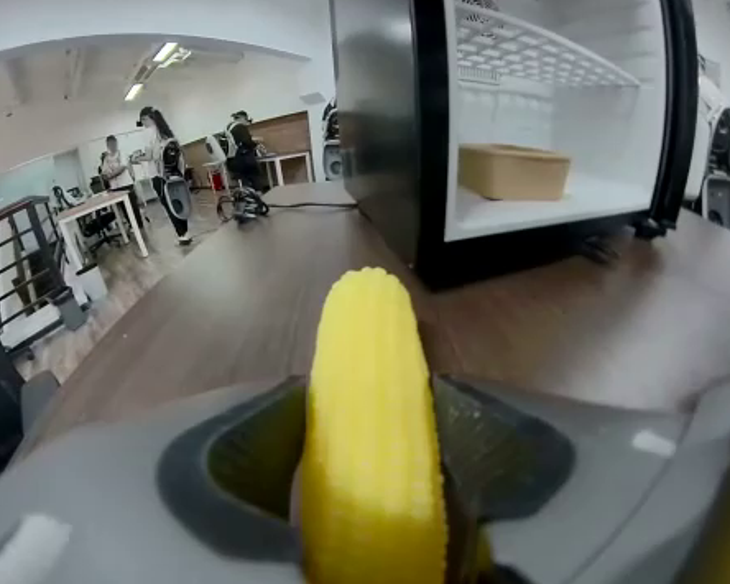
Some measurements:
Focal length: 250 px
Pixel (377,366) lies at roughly 4 inches from the camera.
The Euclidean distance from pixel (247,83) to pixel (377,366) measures 194 inches.
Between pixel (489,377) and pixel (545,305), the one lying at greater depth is pixel (545,305).
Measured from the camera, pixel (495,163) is 8 inches away.
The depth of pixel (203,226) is 111 inches.
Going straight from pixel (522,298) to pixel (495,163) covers 5 inches.
